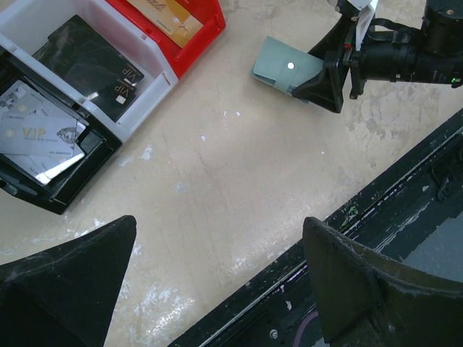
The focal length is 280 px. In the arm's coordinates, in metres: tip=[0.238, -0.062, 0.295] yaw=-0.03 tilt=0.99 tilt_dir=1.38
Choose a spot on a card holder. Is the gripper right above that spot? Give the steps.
Card holder: at (281, 69)
Where the gripper would land: (182, 218)
Gap right in the picture ~ 0.133 m
Gap up in the picture ~ 0.219 m
Picture right, in the arm's axes = (cos(yaw), sin(yaw)) = (cos(-0.03), sin(-0.03)) = (1.000, -0.030)
Picture up, in the arm's axes = (-sin(yaw), cos(yaw)) = (0.030, 1.000)
Move = gap right * picture right + gap up * picture up = 0.133 * (1.000, -0.030) + 0.219 * (0.030, 1.000) = (0.140, 0.215) m
Goal = tip + move = (0.238, -0.062) + (0.140, 0.215) = (0.378, 0.153) m
Distance to move = sqrt(0.140**2 + 0.215**2) = 0.257 m
Lined up (within 0.02 m)? 0.257 >= 0.02, so no
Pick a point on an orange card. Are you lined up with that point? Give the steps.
Orange card: at (169, 14)
Where the gripper would land: (182, 218)
Gap right in the picture ~ -0.030 m
Gap up in the picture ~ 0.316 m
Picture right, in the arm's axes = (cos(yaw), sin(yaw)) = (cos(-0.03), sin(-0.03)) = (1.000, -0.030)
Picture up, in the arm's axes = (-sin(yaw), cos(yaw)) = (0.030, 1.000)
Move = gap right * picture right + gap up * picture up = -0.030 * (1.000, -0.030) + 0.316 * (0.030, 1.000) = (-0.021, 0.317) m
Goal = tip + move = (0.238, -0.062) + (-0.021, 0.317) = (0.217, 0.255) m
Distance to move = sqrt((-0.021)**2 + 0.317**2) = 0.318 m
Lined up (within 0.02 m)? 0.318 >= 0.02, so no
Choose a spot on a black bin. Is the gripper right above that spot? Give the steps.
Black bin: at (44, 188)
Where the gripper would land: (182, 218)
Gap right in the picture ~ -0.180 m
Gap up in the picture ~ 0.039 m
Picture right, in the arm's axes = (cos(yaw), sin(yaw)) = (cos(-0.03), sin(-0.03)) = (1.000, -0.030)
Picture up, in the arm's axes = (-sin(yaw), cos(yaw)) = (0.030, 1.000)
Move = gap right * picture right + gap up * picture up = -0.180 * (1.000, -0.030) + 0.039 * (0.030, 1.000) = (-0.179, 0.044) m
Goal = tip + move = (0.238, -0.062) + (-0.179, 0.044) = (0.059, -0.018) m
Distance to move = sqrt((-0.179)**2 + 0.044**2) = 0.184 m
Lined up (within 0.02 m)? 0.184 >= 0.02, so no
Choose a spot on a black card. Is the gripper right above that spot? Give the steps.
Black card: at (90, 61)
Where the gripper would land: (182, 218)
Gap right in the picture ~ -0.136 m
Gap up in the picture ~ 0.216 m
Picture right, in the arm's axes = (cos(yaw), sin(yaw)) = (cos(-0.03), sin(-0.03)) = (1.000, -0.030)
Picture up, in the arm's axes = (-sin(yaw), cos(yaw)) = (0.030, 1.000)
Move = gap right * picture right + gap up * picture up = -0.136 * (1.000, -0.030) + 0.216 * (0.030, 1.000) = (-0.130, 0.220) m
Goal = tip + move = (0.238, -0.062) + (-0.130, 0.220) = (0.108, 0.158) m
Distance to move = sqrt((-0.130)**2 + 0.220**2) = 0.256 m
Lined up (within 0.02 m)? 0.256 >= 0.02, so no
